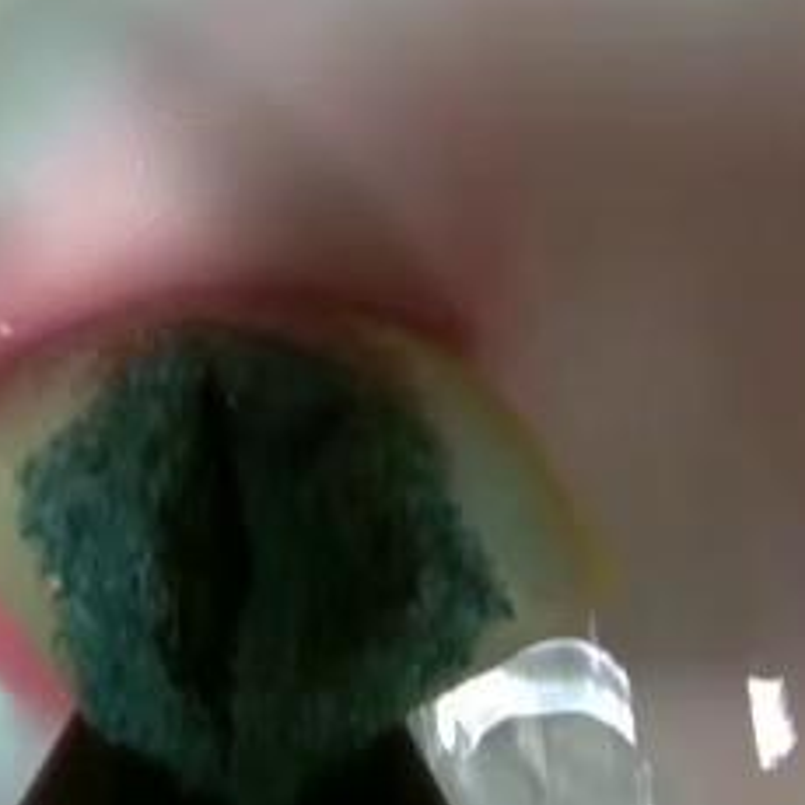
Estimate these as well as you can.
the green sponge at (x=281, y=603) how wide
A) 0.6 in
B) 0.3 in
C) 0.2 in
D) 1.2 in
D
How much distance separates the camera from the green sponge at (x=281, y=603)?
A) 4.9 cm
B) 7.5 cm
B
